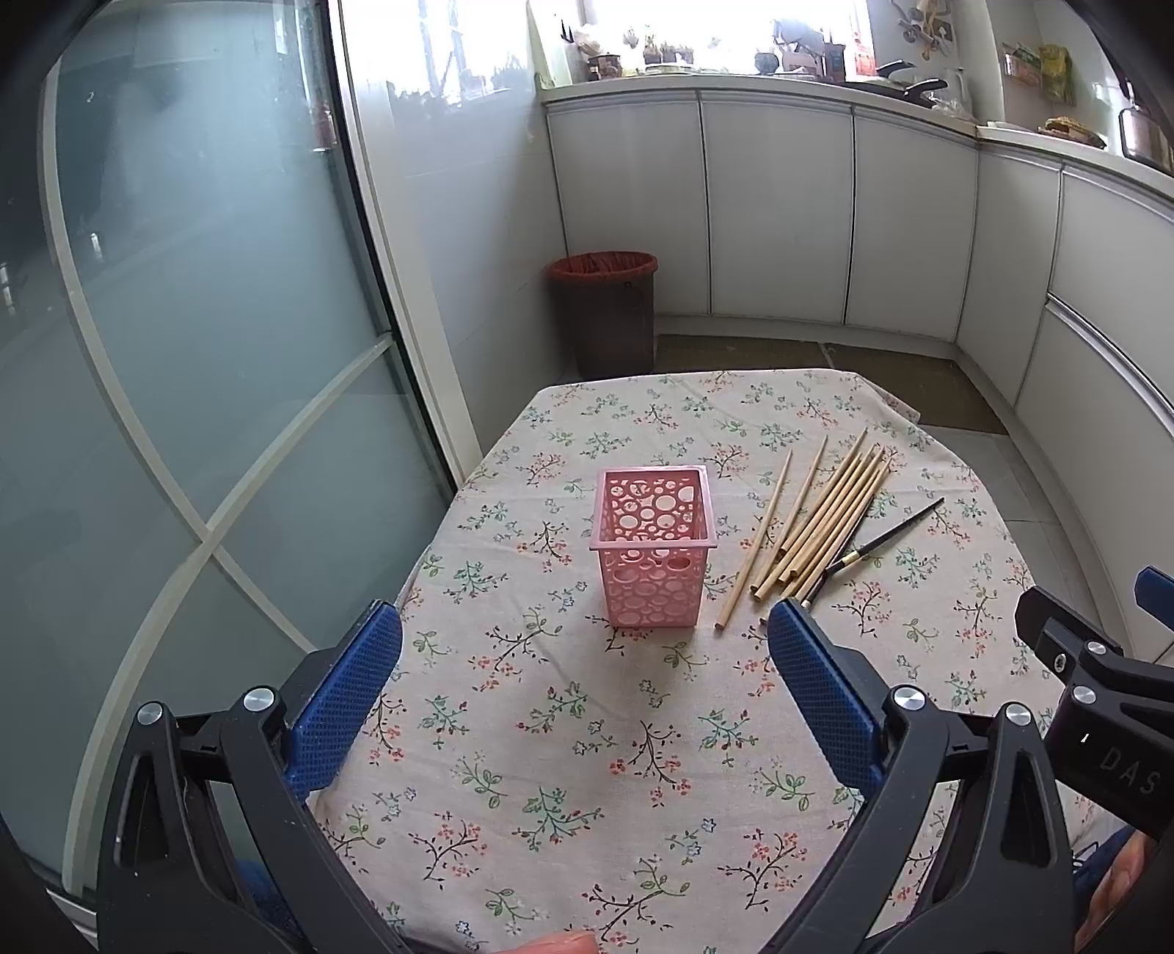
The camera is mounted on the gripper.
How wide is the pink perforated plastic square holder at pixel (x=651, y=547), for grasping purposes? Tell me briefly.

Around 0.075 m across.

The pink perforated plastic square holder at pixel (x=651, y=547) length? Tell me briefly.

0.121 m.

